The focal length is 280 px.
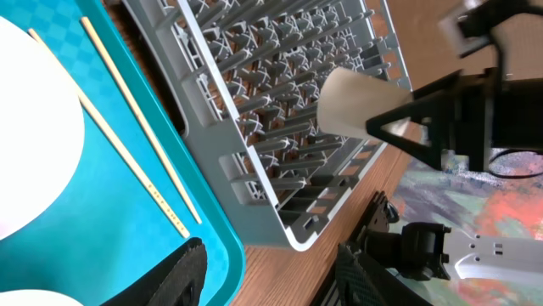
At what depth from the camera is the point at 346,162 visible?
1.514 feet

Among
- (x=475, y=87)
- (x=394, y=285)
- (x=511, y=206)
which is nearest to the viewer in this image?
(x=394, y=285)

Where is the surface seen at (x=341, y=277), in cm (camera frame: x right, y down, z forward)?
(2.3, 4.0, 9.0)

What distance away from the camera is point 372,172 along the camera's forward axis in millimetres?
645

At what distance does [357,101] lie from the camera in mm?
289

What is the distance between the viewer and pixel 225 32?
368 millimetres

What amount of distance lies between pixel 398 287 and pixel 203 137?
260 mm

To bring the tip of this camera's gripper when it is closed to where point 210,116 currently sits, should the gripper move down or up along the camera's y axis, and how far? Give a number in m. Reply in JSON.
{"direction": "up", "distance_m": 0.072}

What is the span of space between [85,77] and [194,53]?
10.9 centimetres

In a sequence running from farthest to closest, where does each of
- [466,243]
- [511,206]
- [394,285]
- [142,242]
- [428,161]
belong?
[511,206]
[466,243]
[142,242]
[428,161]
[394,285]

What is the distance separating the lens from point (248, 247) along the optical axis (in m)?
0.376

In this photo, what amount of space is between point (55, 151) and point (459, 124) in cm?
33.4

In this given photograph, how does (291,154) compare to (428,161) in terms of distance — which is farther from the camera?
(291,154)

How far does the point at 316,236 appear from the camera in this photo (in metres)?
0.320

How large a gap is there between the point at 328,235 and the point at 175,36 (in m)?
0.405

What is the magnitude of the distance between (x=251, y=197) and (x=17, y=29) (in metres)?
0.248

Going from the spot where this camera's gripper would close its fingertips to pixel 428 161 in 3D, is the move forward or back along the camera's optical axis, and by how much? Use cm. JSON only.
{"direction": "forward", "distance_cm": 14.4}

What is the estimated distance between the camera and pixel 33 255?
8.79 inches

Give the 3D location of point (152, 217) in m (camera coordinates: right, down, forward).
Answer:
(-0.127, 0.067, 0.291)

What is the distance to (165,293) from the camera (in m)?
0.062

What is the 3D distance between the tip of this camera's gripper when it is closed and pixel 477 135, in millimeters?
200

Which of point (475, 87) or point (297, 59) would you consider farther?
point (297, 59)

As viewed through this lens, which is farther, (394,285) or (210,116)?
(210,116)

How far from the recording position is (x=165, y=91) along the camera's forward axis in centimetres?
31.3

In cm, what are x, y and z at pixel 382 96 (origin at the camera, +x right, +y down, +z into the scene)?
(11.3, -5.9, 28.4)

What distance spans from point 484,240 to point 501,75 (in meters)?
0.290

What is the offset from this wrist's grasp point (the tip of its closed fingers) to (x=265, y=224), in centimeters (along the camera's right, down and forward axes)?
(-0.7, 4.3, 20.5)
